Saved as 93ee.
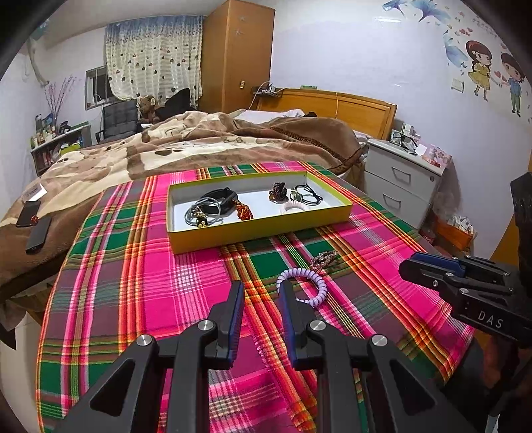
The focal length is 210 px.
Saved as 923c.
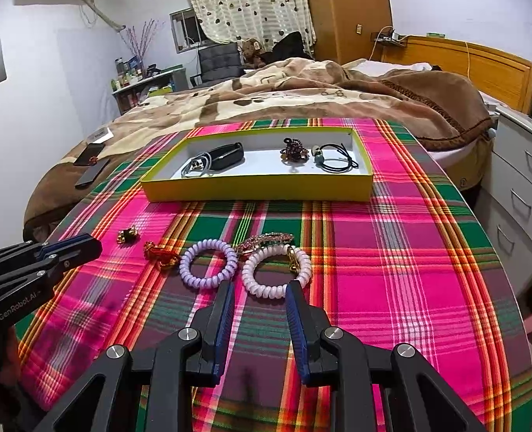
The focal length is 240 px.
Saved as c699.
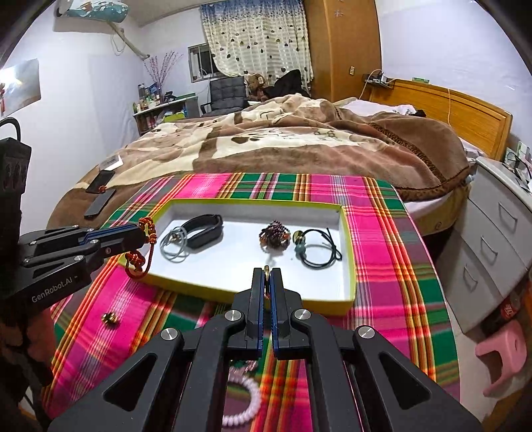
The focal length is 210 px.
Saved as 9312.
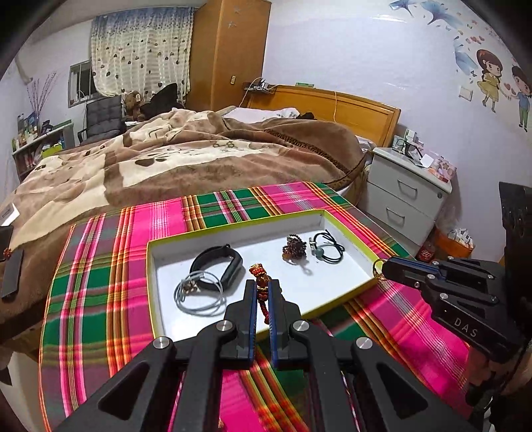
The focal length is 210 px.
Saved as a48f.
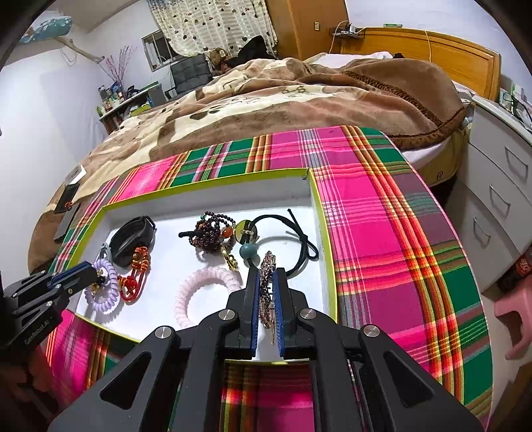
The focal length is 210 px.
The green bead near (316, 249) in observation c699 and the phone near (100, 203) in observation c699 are 71.0 cm apart.
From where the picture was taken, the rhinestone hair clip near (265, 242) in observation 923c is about 21.1 cm away.
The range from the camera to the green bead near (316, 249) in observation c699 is 25.4 cm.
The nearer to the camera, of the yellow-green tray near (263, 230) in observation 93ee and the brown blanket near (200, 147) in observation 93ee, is the yellow-green tray.
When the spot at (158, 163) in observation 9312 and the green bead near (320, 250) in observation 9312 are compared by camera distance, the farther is the spot at (158, 163) in observation 9312.
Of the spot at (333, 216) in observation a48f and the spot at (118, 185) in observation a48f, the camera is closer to the spot at (333, 216) in observation a48f.
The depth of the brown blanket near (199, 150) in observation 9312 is 80.2 cm.
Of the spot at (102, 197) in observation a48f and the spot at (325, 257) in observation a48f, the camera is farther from the spot at (102, 197) in observation a48f.
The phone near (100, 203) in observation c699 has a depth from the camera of 54.3 cm.
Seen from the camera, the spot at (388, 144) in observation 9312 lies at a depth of 98.8 cm.
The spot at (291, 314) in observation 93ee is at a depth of 8.7 cm.
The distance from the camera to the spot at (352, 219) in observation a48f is 16.9 cm.
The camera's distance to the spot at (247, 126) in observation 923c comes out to 48.8 cm.
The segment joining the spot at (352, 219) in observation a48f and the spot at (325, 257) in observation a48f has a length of 6.4 cm.
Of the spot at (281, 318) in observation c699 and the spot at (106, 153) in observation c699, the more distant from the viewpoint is the spot at (106, 153) in observation c699.
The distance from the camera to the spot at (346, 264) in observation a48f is 14.2 cm.
